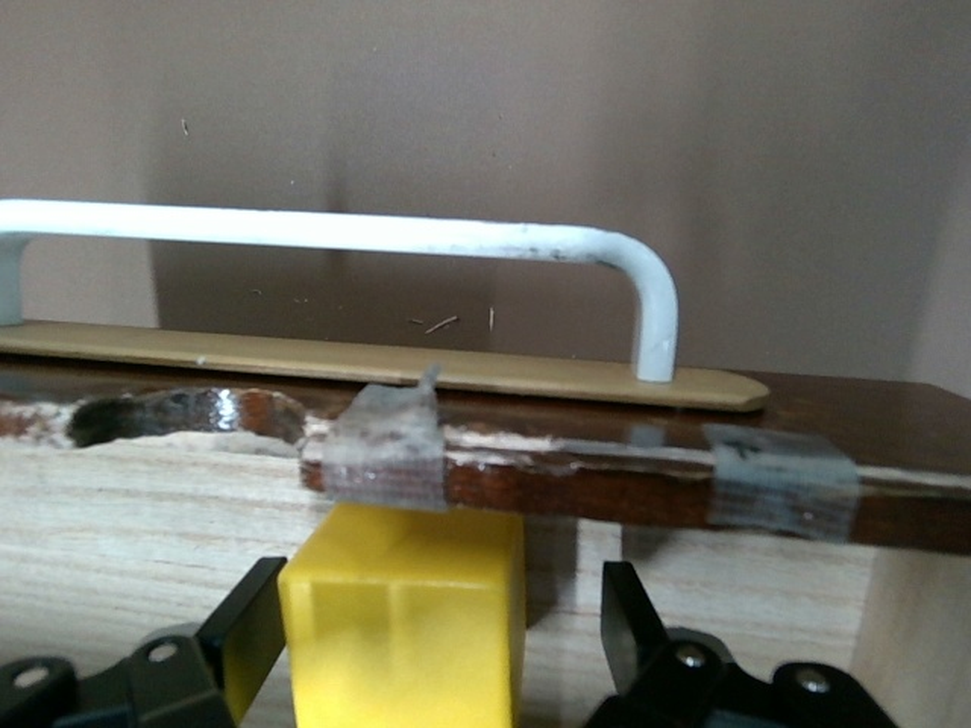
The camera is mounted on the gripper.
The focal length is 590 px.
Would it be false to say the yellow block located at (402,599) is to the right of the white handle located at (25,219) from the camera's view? No.
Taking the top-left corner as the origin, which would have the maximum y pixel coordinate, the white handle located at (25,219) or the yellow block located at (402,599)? The yellow block.
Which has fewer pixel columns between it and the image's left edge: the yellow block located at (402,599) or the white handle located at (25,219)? The white handle.
